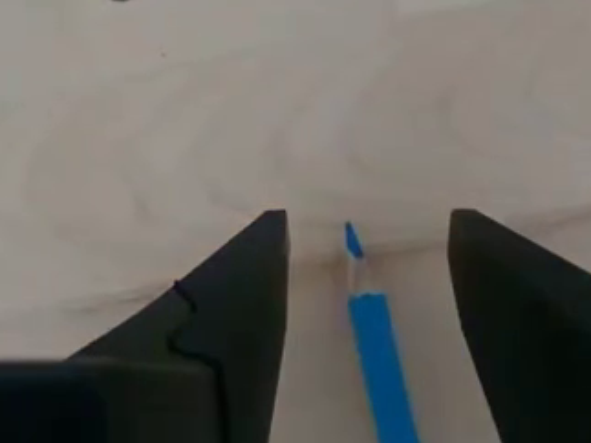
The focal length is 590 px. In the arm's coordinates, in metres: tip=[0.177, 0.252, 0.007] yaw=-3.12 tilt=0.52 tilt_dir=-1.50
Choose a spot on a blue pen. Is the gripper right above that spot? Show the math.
Blue pen: at (372, 352)
Where the gripper would land: (370, 240)
Gap right in the image ≈ 0.001 m
Gap up in the image ≈ -0.022 m
Image right, in the arm's axes = (cos(yaw), sin(yaw)) = (cos(-3.12), sin(-3.12)) = (-1.000, -0.022)
Image up, in the arm's axes = (-sin(yaw), cos(yaw)) = (0.022, -1.000)
Move = gap right × image right + gap up × image up = 0.001 × (-1.000, -0.022) + (-0.022) × (0.022, -1.000) = (-0.001, 0.022) m
Goal = tip + move = (0.177, 0.252) + (-0.001, 0.022) = (0.176, 0.274) m
Length of the move = √((-0.001)² + 0.022²) = 0.022 m
Lined up (within 0.02 m)? 0.022 ≥ 0.02, so no
